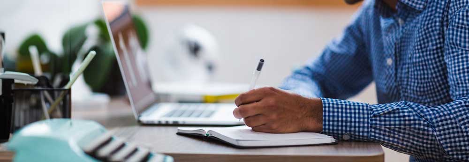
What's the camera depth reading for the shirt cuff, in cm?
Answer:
113.8
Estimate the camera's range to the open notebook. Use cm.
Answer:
107.5
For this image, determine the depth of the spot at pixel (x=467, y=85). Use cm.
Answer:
119.8
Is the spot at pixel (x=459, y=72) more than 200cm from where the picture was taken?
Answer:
nope
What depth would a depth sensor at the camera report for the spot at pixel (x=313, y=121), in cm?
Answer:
114.0
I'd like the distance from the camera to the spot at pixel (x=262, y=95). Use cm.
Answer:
113.8
